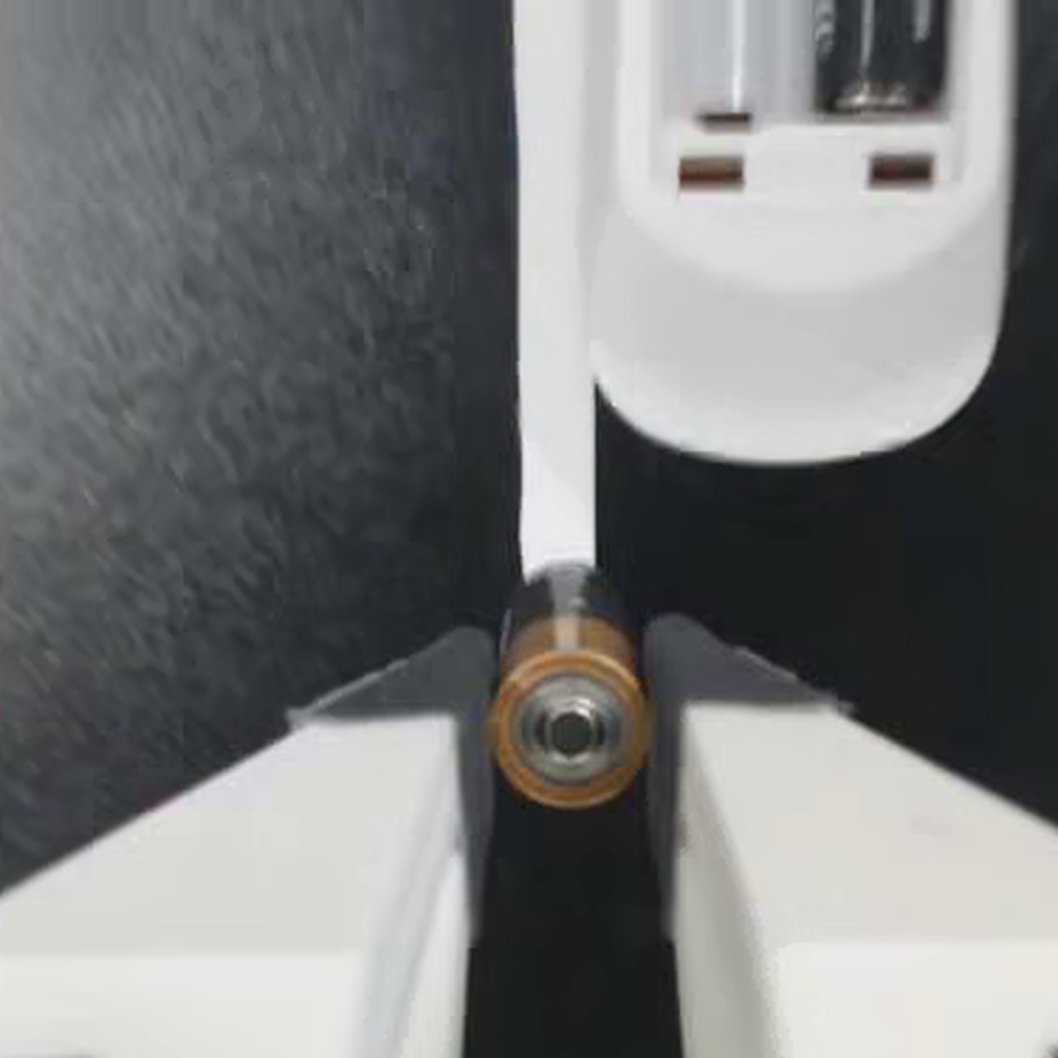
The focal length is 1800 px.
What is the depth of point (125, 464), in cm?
21.6
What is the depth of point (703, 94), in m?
0.184
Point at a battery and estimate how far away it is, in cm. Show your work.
Location: (878, 49)
Opposite edges: (816, 57), (946, 57)
Size in the image = 946 - 816 = 130 px
Physical size ~ 1.3 cm
Depth = focal length * physical size / size in the image = 1800 * 1.3 / 130 = 18.0 cm
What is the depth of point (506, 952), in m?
0.225
